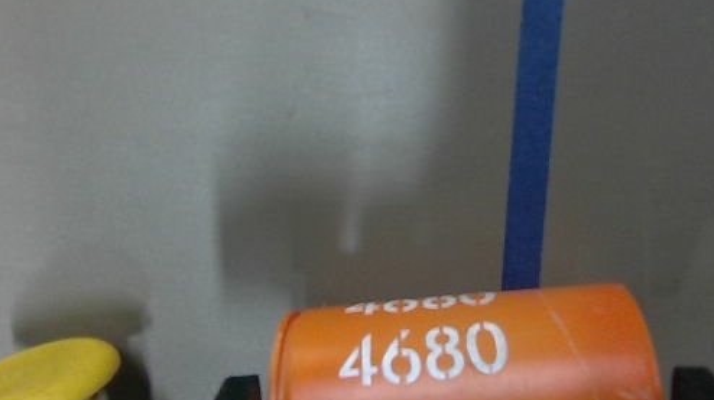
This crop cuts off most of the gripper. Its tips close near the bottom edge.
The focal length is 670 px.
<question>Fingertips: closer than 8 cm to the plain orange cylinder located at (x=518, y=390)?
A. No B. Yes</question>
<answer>B</answer>
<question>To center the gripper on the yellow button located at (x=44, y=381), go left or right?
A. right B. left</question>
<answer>B</answer>
